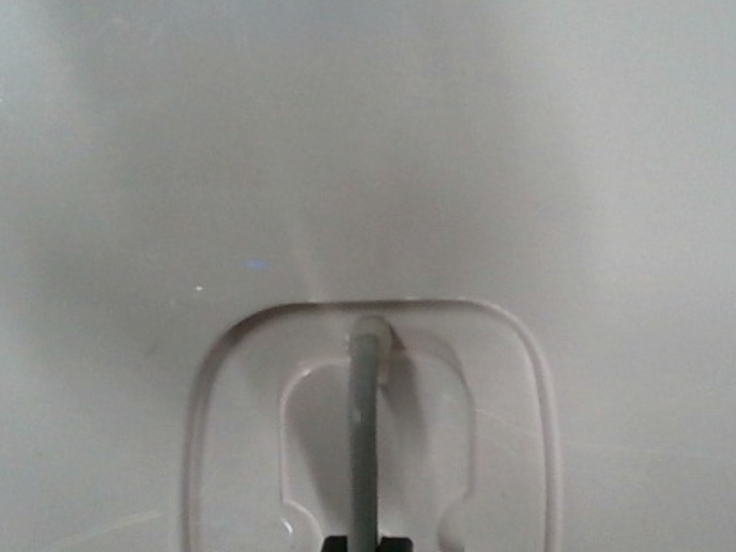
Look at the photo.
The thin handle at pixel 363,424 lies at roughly 6.3 in from the camera.
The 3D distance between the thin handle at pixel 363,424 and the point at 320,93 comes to 3.0 in.
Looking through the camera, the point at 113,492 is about 6.6 in away.
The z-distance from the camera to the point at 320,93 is 6.5 in.
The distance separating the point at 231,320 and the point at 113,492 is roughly 2.0 in.
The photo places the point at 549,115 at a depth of 6.7 in.
